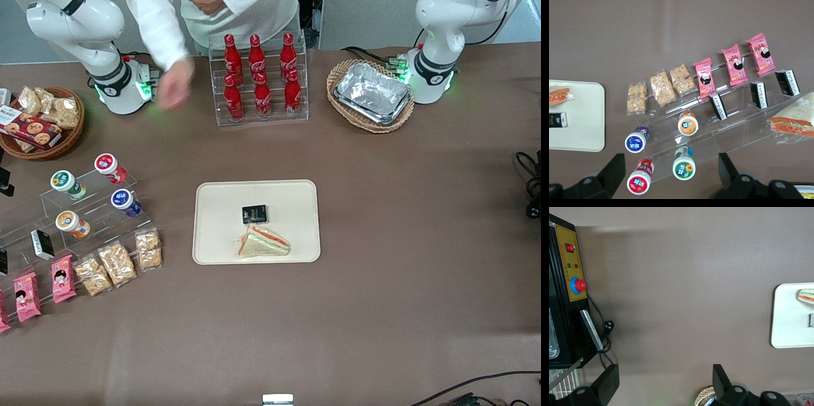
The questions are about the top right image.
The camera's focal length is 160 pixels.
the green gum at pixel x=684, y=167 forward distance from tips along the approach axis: 21cm.
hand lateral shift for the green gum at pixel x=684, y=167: 1cm to the right.
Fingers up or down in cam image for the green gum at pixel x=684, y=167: Down.
